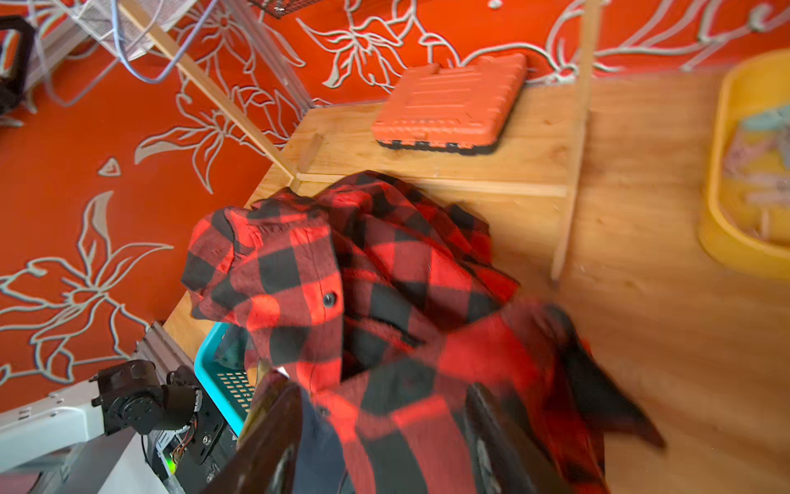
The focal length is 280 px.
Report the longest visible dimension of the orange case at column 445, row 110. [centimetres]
It's 26.7 centimetres long.
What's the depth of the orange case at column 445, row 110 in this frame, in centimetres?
Maybe 51.4 centimetres.
